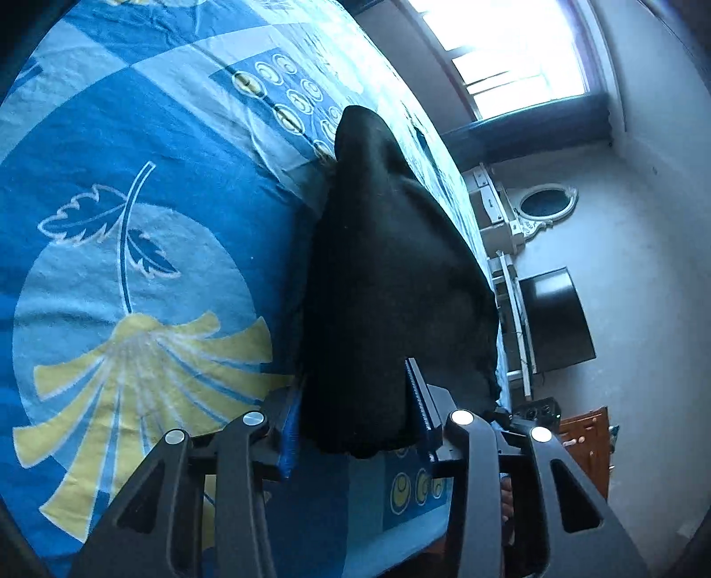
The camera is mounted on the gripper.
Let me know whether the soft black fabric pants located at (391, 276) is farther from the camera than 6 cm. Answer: Yes
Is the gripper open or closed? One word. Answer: Open
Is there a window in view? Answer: Yes, at the top.
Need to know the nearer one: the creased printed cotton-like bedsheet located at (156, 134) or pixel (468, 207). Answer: The creased printed cotton-like bedsheet located at (156, 134) is nearer.
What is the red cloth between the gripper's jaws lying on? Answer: The cloth is black, not red, and it lies on a printed bedsheet.
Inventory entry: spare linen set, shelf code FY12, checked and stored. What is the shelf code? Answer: The shelf code is FY12.
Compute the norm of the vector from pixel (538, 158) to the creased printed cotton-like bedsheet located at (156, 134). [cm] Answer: That's roughly 384.4 cm.
